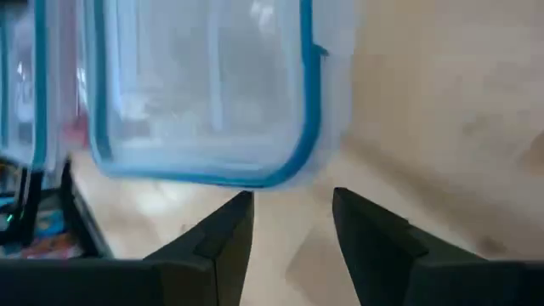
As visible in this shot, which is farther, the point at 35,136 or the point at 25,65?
the point at 25,65

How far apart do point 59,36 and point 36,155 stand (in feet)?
0.397

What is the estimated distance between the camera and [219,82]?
0.788 feet

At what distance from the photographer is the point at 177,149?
0.848 ft

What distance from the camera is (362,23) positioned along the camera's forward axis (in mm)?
149

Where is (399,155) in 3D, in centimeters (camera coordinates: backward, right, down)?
(-13.9, 6.5, 0.1)

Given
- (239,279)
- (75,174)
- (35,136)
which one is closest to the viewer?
(239,279)

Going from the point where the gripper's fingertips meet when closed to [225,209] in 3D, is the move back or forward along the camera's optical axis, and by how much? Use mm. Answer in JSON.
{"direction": "back", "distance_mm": 27}

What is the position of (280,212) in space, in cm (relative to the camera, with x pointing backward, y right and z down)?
(-18.7, 0.6, 4.1)

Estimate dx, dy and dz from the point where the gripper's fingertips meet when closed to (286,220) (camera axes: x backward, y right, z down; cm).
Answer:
(-7.5, -0.1, 2.7)

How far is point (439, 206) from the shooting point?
0.129m

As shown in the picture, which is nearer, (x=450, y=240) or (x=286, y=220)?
(x=450, y=240)

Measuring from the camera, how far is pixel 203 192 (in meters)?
0.237

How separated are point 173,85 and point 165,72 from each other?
1.7 cm

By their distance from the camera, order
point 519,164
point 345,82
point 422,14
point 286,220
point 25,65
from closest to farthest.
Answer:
point 519,164, point 422,14, point 345,82, point 286,220, point 25,65

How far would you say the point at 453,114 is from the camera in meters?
0.125

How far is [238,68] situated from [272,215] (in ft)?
0.402

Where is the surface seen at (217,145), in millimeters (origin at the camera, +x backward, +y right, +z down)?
(-237, -46, -6)

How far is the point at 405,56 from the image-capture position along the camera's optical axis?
13.7 cm

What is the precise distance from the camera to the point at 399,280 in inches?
2.44

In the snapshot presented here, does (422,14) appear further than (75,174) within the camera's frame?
No

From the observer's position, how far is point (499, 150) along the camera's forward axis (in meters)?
0.115

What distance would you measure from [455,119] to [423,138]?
0.050 ft

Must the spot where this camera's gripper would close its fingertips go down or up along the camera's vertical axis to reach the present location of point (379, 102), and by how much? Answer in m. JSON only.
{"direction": "up", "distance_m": 0.045}

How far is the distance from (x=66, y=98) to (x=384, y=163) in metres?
0.310

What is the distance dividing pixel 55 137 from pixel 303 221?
26.5 cm

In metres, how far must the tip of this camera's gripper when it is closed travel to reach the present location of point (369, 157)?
0.060
